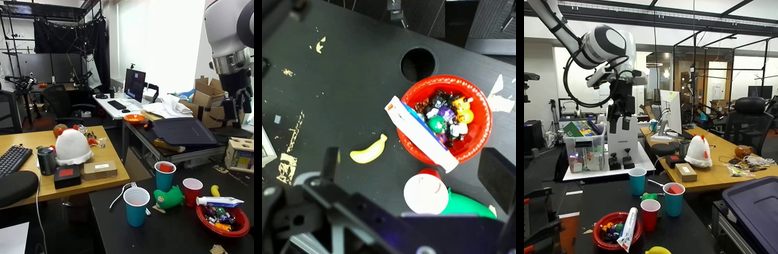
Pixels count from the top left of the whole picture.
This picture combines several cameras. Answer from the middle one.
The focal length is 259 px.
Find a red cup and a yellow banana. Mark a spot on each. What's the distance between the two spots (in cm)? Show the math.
Red cup: at (425, 193), depth ~ 47.3 cm
Yellow banana: at (368, 151), depth ~ 57.6 cm
Offset in the image plane ~ 12.1 cm
Depth offset = 57.6 - 47.3 = 10.3 cm
Total distance = sqrt(offset in the image plane**2 + depth offset**2) = sqrt(12.1**2 + 10.3**2) = 15.9 cm
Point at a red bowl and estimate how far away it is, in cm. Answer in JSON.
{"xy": [479, 136], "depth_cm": 48.4}
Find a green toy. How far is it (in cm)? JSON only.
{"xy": [466, 204], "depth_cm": 50.3}
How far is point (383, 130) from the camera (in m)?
0.589
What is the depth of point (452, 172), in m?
0.551
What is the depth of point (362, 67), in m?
0.593
